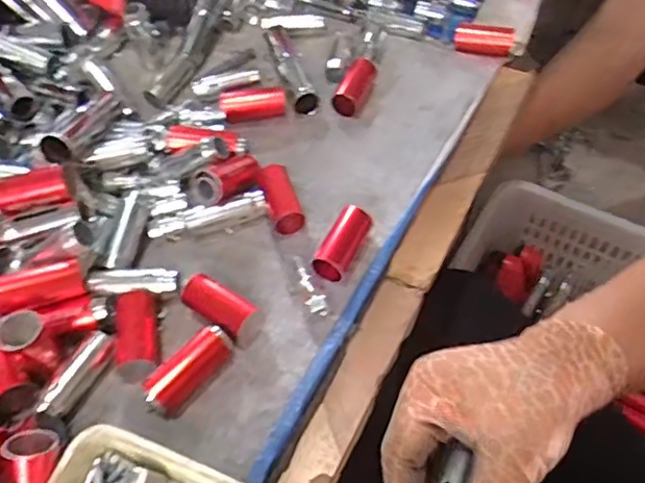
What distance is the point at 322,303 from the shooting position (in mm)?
471

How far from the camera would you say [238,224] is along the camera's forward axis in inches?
20.87

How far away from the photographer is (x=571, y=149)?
133.8cm

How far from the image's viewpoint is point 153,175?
0.56 metres

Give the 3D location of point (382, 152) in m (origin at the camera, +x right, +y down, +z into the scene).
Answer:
(0.057, -0.084, 0.565)

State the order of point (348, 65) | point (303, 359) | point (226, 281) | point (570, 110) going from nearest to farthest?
point (303, 359)
point (226, 281)
point (348, 65)
point (570, 110)

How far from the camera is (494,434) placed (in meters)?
0.28

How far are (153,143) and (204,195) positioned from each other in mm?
101

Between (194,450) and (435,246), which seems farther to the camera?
(435,246)

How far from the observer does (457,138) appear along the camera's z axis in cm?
57.5

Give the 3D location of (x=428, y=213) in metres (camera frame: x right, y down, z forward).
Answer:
(0.093, -0.024, 0.522)

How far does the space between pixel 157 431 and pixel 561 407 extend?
0.28 m

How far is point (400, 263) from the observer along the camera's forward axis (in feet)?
1.64

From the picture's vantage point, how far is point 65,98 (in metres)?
0.59

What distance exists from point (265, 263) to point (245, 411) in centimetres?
12.9

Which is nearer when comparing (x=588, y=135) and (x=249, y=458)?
(x=249, y=458)

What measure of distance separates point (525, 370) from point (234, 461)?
0.692 feet

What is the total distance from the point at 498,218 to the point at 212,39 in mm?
539

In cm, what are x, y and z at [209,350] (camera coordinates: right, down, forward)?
(-8.3, 8.0, 44.4)

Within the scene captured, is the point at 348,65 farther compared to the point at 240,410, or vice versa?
the point at 348,65

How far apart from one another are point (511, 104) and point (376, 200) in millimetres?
193

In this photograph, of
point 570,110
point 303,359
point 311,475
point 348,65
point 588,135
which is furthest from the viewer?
point 588,135

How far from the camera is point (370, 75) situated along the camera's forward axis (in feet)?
2.02
